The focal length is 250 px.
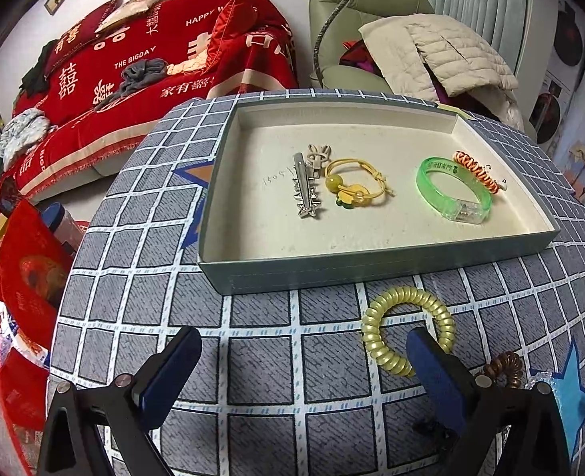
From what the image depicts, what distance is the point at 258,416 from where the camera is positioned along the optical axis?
97 mm

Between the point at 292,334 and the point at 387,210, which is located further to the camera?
the point at 387,210

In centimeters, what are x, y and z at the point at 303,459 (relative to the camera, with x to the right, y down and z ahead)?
(0.4, 10.4, 8.2)

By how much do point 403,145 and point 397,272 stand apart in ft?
0.557

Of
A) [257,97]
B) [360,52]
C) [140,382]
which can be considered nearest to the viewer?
[140,382]

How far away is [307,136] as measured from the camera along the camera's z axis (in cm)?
24.5

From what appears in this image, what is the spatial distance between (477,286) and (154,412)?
0.637 ft

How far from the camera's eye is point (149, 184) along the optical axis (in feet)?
0.692

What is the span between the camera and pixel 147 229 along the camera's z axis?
17.6 cm

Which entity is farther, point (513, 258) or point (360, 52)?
point (360, 52)

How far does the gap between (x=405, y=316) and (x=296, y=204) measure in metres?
0.106

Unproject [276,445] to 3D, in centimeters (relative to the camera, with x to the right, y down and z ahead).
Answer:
(-0.9, 9.8, 8.7)

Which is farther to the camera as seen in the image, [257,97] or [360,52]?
[360,52]

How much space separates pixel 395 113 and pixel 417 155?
72 millimetres

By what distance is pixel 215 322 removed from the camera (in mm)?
130

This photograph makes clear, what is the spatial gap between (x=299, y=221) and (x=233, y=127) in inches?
5.24

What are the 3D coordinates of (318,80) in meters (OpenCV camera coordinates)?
(0.075, -0.510, 0.676)

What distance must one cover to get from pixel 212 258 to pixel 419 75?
0.684 meters

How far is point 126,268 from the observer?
6.03 inches

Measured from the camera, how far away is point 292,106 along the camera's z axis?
0.250 meters

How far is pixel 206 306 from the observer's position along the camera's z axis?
0.136 metres

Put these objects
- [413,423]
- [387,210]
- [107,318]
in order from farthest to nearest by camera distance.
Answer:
[387,210] → [107,318] → [413,423]

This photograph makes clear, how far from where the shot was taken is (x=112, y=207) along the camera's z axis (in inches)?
7.55
